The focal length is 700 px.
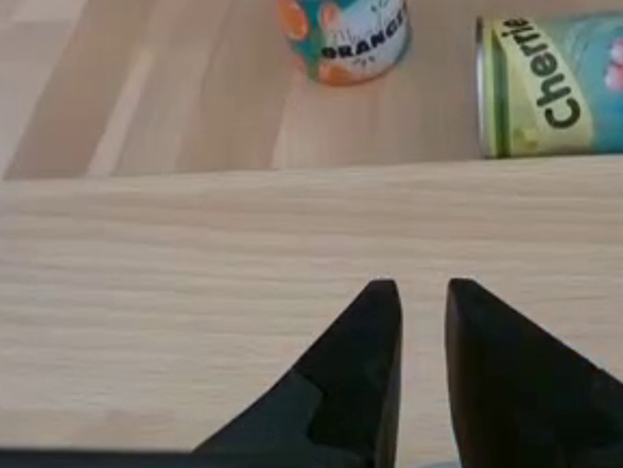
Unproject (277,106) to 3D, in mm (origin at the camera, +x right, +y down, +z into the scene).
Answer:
(-17, -63, 341)

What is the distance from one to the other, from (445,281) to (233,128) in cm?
15.4

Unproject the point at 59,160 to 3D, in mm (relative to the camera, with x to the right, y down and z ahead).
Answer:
(-127, -38, 357)

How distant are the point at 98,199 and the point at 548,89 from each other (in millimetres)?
176

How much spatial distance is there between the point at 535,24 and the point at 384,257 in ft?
0.34

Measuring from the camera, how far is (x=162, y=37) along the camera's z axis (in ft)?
1.26

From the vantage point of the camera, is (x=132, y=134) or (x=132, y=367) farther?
(x=132, y=134)

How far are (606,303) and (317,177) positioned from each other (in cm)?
11.0

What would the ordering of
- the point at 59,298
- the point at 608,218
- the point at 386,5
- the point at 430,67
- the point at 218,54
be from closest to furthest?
the point at 608,218
the point at 59,298
the point at 386,5
the point at 430,67
the point at 218,54

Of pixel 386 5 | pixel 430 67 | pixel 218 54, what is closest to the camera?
pixel 386 5

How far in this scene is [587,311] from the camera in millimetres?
214

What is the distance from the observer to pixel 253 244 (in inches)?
9.98

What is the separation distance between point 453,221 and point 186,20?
0.727 feet

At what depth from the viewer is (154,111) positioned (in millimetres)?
359

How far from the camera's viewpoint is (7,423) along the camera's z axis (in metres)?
0.24

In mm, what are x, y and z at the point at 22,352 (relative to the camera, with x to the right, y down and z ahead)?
(-101, 41, 254)

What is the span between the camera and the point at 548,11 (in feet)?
1.09

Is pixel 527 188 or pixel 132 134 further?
pixel 132 134

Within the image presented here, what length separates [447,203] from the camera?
24.3 cm

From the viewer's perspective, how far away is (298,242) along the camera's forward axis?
0.25 metres

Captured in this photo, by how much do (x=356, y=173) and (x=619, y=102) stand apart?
0.10 meters

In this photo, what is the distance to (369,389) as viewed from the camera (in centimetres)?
7.1
